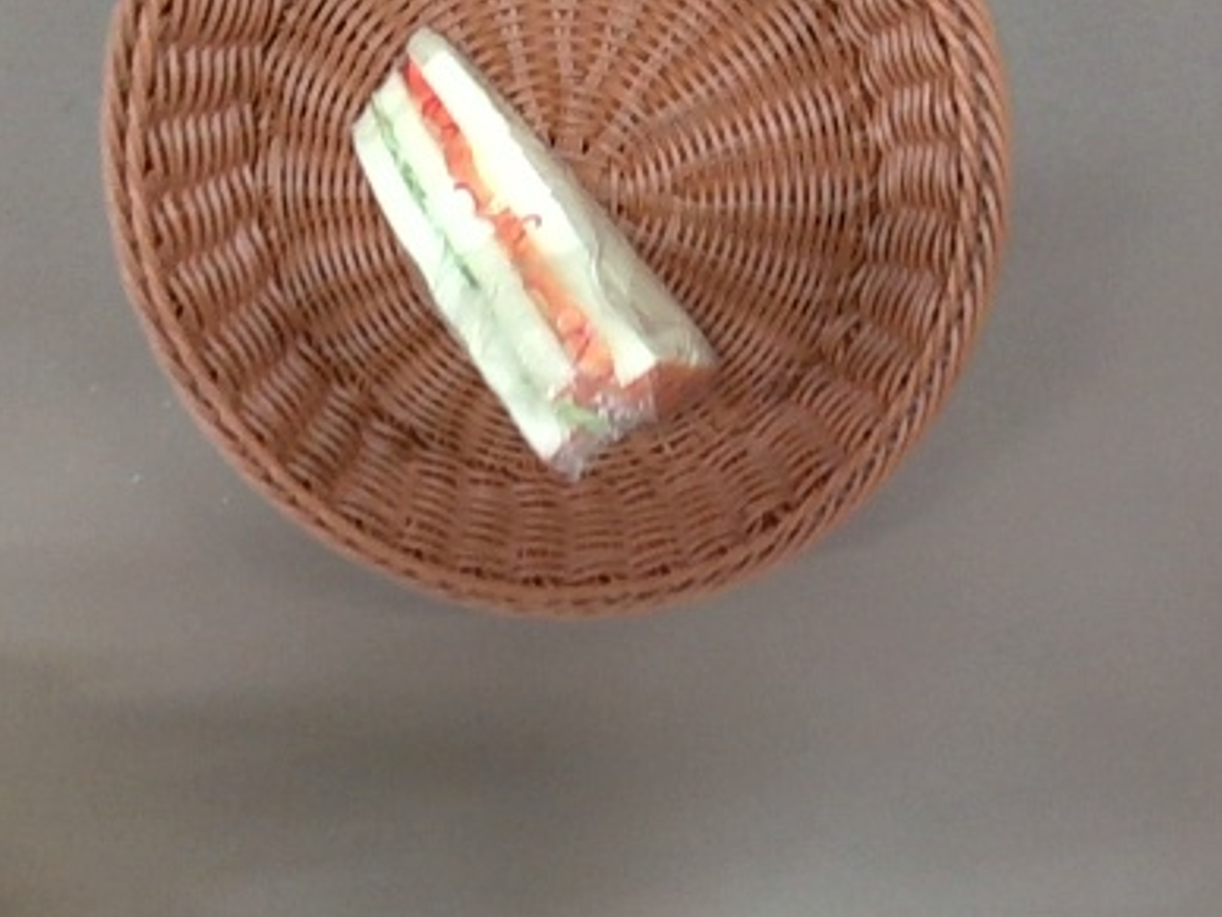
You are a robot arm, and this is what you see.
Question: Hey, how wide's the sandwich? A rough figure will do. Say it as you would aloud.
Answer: six centimetres

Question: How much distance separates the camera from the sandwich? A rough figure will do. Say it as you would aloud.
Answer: thirty-six centimetres

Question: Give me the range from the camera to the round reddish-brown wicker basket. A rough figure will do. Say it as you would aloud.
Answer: forty-one centimetres

